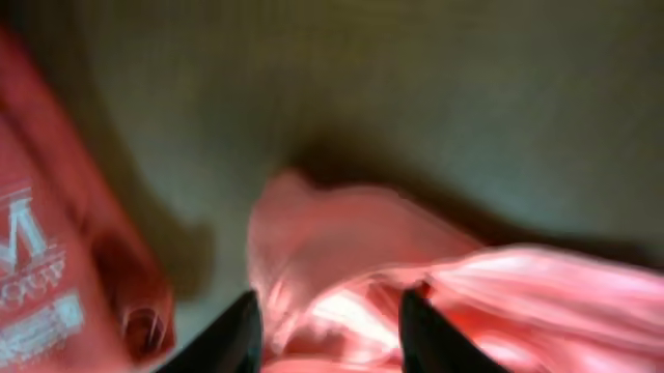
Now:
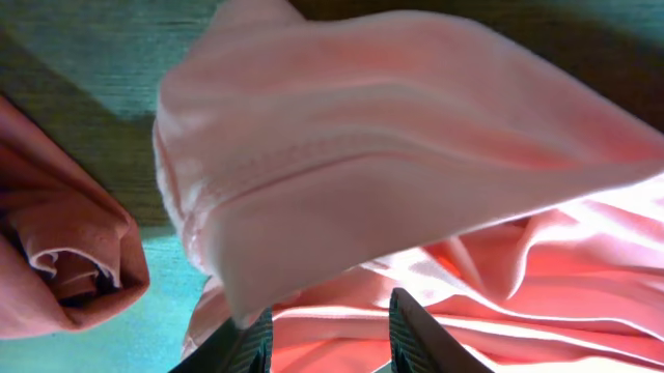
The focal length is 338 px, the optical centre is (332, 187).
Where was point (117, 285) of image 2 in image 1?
[161, 338]
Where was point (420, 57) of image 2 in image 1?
[365, 204]
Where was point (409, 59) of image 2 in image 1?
[360, 205]
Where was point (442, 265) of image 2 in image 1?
[383, 320]
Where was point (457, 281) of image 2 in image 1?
[393, 332]
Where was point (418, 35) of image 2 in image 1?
[364, 194]
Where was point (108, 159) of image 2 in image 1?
[172, 250]
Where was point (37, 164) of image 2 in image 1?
[127, 252]
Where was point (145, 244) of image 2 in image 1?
[173, 314]
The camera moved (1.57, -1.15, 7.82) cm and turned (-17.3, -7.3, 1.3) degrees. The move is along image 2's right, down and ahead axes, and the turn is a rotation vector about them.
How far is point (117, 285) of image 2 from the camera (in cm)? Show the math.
In image 1: (161, 338)
Lens distortion: small
Without the rotation = (161, 338) rotated by (17.3, 7.3, -1.3) degrees = (225, 225)
Parallax in x = 225 − 117 = 108 px
Pixels from centre = 225 − 332 = -107 px
Depth = (focal length × move right − pixels from centre × move ahead) ÷ parallax = (338 × 1.57 − (-107) × 7.82) ÷ 108 = (530.66 − (-836.74)) ÷ 108 = 1367.4 ÷ 108 = 12.7 cm
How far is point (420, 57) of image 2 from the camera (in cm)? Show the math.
In image 1: (365, 204)
Lens distortion: small
Without the rotation = (365, 204) rotated by (17.3, 7.3, -1.3) degrees = (411, 98)
Parallax in y = 98 − 57 = 41 px
Pixels from centre = 98 − 187 = -89 px
Depth = (focal length × move down − pixels from centre × move ahead) ÷ parallax = (338 × (-1.15) − (-89) × 7.82) ÷ 41 = (-388.7 − (-695.98)) ÷ 41 = 307.28 ÷ 41 = 7.5 cm
